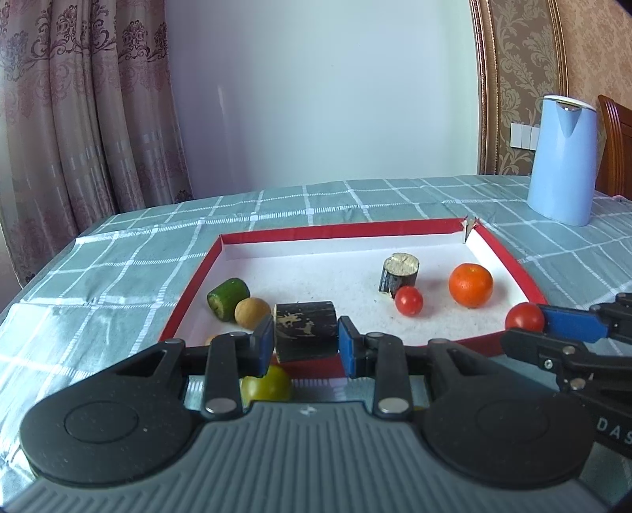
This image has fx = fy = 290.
How far away does the point at (403,483) sit from the point where this was shot? Give it in cm.
Answer: The camera is 3.8 cm from the point at (403,483).
How far into the scene is the point at (442,131), counting from the camera? Give it in cm.
Answer: 97.6 cm.
Give me the range from the camera to the point at (305,100). Give it in cm.
Answer: Somewhere near 102.4 cm.
